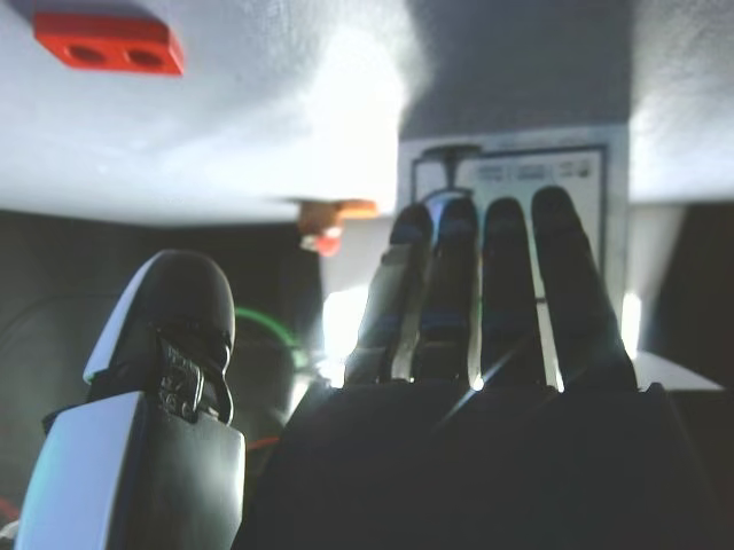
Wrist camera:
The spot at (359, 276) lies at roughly 77 centimeters from the camera.
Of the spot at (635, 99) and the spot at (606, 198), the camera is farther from the spot at (606, 198).
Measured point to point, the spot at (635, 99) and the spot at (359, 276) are 62 centimeters apart.
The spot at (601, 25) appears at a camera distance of 14 centimeters.
